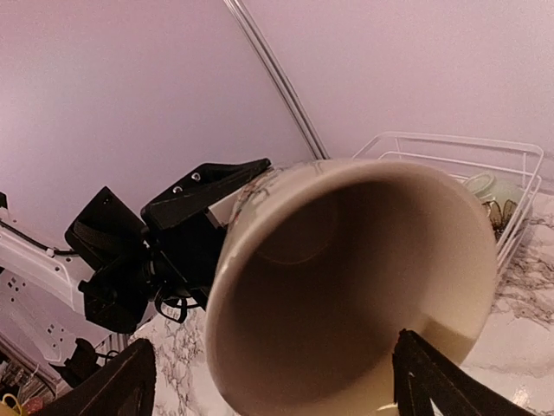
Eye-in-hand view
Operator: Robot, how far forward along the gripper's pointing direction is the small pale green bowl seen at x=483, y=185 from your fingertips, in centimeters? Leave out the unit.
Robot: 21.7
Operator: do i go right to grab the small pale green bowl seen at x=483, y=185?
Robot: Yes
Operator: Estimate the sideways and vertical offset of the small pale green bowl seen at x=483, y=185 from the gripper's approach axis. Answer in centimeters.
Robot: 26.0 to the right, 2.2 down
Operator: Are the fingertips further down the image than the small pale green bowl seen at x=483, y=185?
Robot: Yes
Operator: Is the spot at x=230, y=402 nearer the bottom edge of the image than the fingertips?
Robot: Yes
